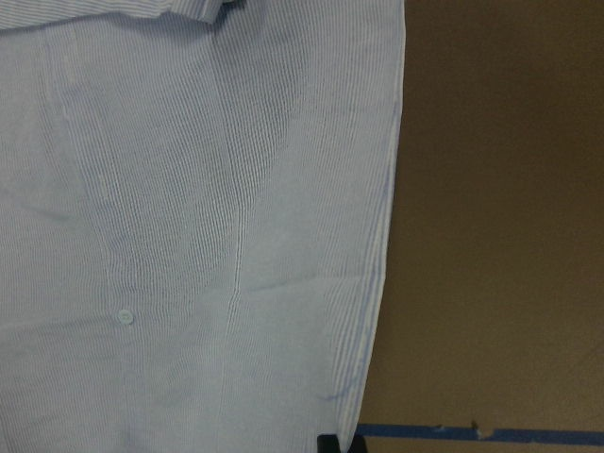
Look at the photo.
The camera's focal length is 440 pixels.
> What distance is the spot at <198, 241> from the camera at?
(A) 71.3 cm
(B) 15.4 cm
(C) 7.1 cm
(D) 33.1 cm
(D) 33.1 cm
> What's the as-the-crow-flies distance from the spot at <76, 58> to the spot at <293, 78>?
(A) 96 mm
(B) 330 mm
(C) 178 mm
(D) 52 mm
(C) 178 mm
